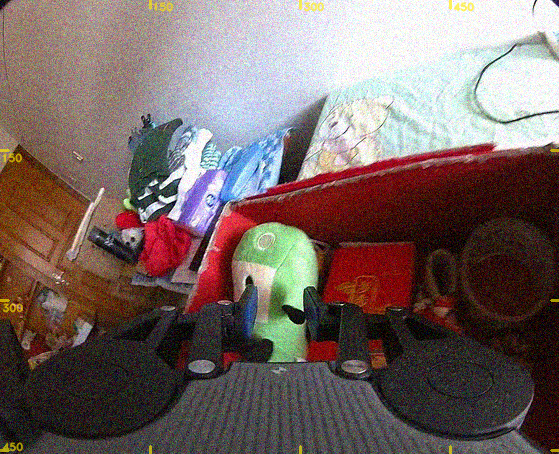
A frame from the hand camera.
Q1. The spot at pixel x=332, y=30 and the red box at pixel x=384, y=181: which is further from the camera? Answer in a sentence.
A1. For the spot at pixel x=332, y=30 versus the red box at pixel x=384, y=181, the deeper object is the spot at pixel x=332, y=30.

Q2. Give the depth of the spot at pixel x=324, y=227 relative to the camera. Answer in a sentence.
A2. The range from the camera to the spot at pixel x=324, y=227 is 23.5 centimeters.

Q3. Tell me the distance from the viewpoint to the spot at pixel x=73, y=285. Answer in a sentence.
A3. Looking through the camera, the spot at pixel x=73, y=285 is about 170.6 centimeters away.

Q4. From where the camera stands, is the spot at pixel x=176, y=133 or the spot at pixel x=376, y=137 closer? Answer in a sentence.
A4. In the depth comparison of the spot at pixel x=176, y=133 and the spot at pixel x=376, y=137, the closer one is the spot at pixel x=376, y=137.

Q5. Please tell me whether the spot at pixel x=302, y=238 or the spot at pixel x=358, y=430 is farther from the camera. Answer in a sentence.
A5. Comparing how far the spot at pixel x=302, y=238 and the spot at pixel x=358, y=430 are from the camera, the farther is the spot at pixel x=302, y=238.

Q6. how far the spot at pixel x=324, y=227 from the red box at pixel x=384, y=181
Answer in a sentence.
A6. The direct distance between the spot at pixel x=324, y=227 and the red box at pixel x=384, y=181 works out to 8.5 centimeters.

